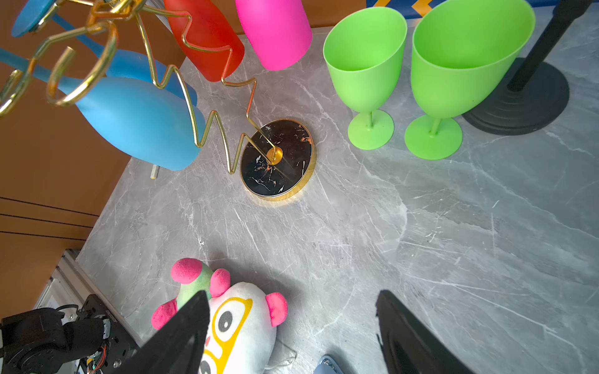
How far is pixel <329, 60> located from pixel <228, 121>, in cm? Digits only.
33.6

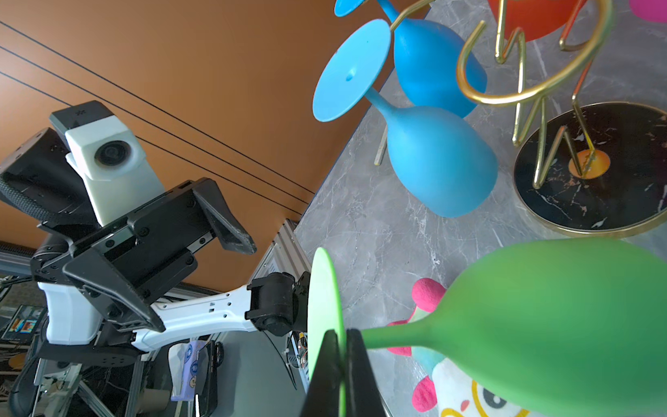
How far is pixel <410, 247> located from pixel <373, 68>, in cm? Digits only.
35.0

